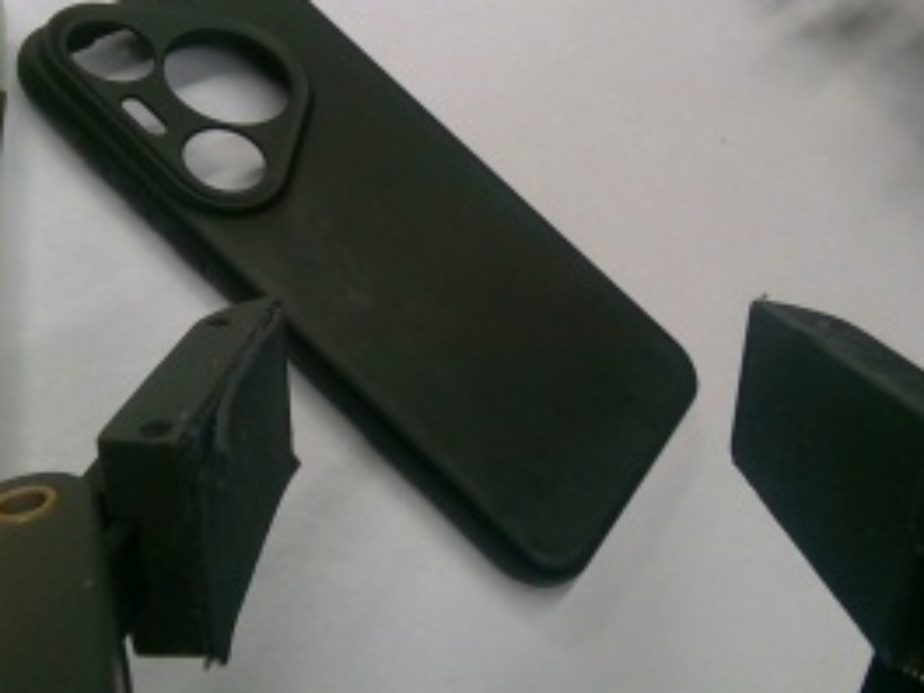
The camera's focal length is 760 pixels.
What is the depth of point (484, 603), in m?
0.151
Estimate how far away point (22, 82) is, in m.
0.163
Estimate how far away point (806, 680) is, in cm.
17.2
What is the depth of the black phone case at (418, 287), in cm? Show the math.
Actual size: about 16.0 cm
Edges: (127, 0), (628, 494)
Size in the image = sqrt((628 - 127)^2 + (494 - 0)^2) = 704 px
Depth = focal length * actual size / size in the image = 760 * 16.0 / 704 = 17.3 cm
